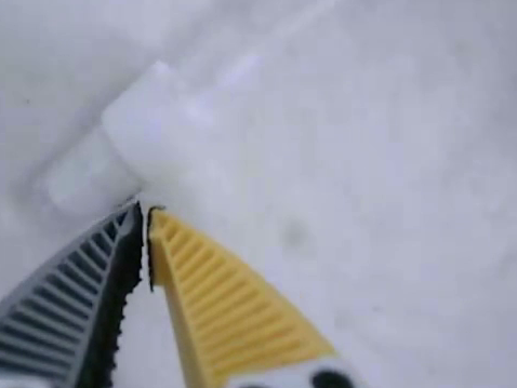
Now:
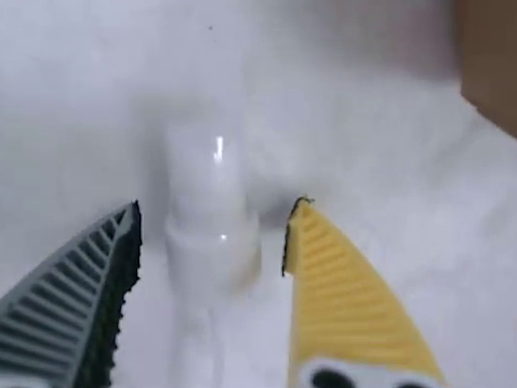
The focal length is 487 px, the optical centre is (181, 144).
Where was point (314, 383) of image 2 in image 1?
on the gripper
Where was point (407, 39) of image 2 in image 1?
out of view
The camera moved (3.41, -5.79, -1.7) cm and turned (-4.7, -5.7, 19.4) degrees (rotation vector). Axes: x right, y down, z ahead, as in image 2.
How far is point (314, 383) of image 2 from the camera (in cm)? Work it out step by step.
Same point in image 1: it moves with the camera, so can't triangulate
Depth by eye ≈ 7.7 cm
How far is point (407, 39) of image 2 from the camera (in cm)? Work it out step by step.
Same point in image 1: out of view, so can't triangulate
Depth by eye ≈ 11.3 cm
